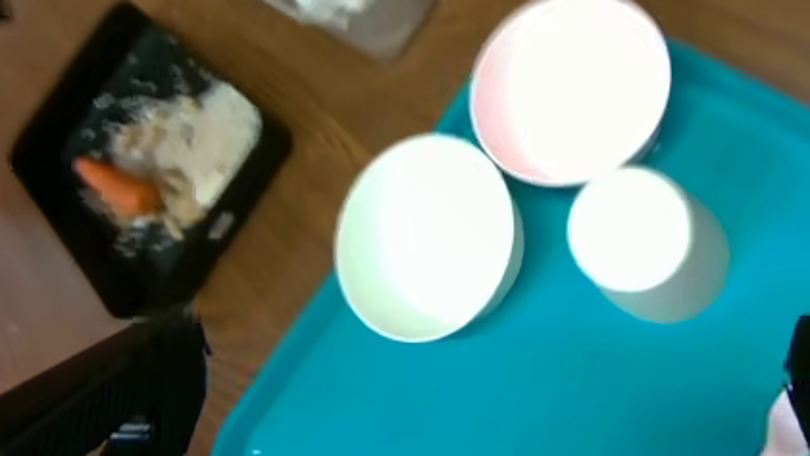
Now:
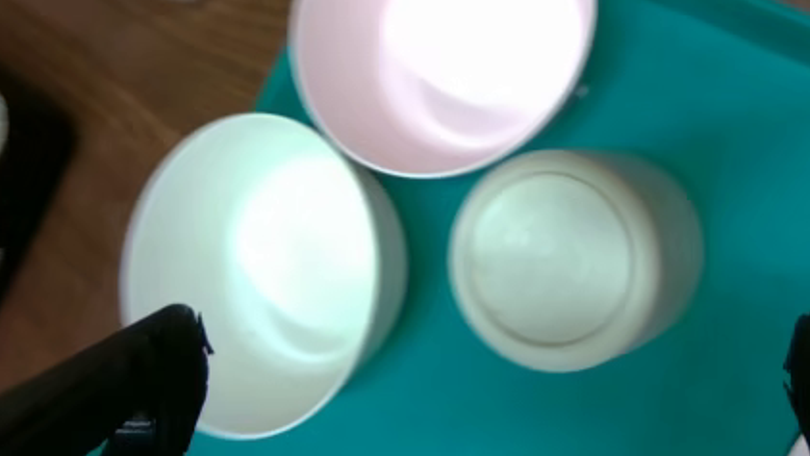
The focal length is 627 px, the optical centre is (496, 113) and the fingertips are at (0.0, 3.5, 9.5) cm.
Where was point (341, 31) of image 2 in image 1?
[500, 88]
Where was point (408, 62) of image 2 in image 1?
[541, 114]
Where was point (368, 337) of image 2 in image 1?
[499, 283]
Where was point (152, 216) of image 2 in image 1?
[361, 194]
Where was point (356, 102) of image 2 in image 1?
[508, 132]
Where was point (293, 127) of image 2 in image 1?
[461, 144]
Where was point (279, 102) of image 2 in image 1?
[455, 125]
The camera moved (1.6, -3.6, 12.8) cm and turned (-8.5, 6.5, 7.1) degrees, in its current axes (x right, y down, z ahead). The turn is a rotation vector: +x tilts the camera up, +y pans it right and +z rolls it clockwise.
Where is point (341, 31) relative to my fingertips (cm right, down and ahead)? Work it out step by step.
Same point in image 1: (500, 88)
Lens distortion: small
Without the rotation = (500, 88) rotated by (8.5, -6.5, -7.1) degrees = (419, -3)
Disparity in x = 419 - 341 = 78 px
Pixels from centre = 419 - 496 = -77 px
Depth = (focal length × move right - pixels from centre × move ahead) / disparity = (627 × 1.6 - (-77) × 12.8) / 78 = (1003.2 - (-985.6)) / 78 = 1988.8 / 78 = 25.5 cm
Right of the camera = (x - centre x) × depth / focal length = (341 - 496) × 25.5 / 627 = -6.3 cm
Down from the camera = (y - centre y) × depth / focal length = (31 - 113) × 25.5 / 627 = -3.3 cm
From the fingertips = (right, down, depth) - fingertips = (-6.3, -3.3, 25.5) - (0.0, 3.5, 9.5) = (-6.3, -6.8, 16.0) cm
Would the fingertips close on that exact spot? no
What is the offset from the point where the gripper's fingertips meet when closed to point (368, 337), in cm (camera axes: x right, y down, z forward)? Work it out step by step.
Same point in image 1: (499, 283)
Lens distortion: small
Without the rotation = (499, 283) rotated by (8.5, -6.5, -7.1) degrees = (443, 190)
Disparity in y = 190 - 337 = -147 px
Pixels from centre = 190 - 113 = 77 px
Depth = (focal length × move down - pixels from centre × move ahead) / disparity = (627 × (-3.6) - 77 × 12.8) / (-147) = (-2257.2 - 985.6) / (-147) = -3242.8 / (-147) = 22.1 cm
Right of the camera = (x - centre x) × depth / focal length = (368 - 496) × 22.1 / 627 = -4.5 cm
Down from the camera = (y - centre y) × depth / focal length = (337 - 113) × 22.1 / 627 = 7.9 cm
From the fingertips = (right, down, depth) - fingertips = (-4.5, 7.9, 22.1) - (0.0, 3.5, 9.5) = (-4.5, 4.4, 12.6) cm
Would the fingertips close on that exact spot? no
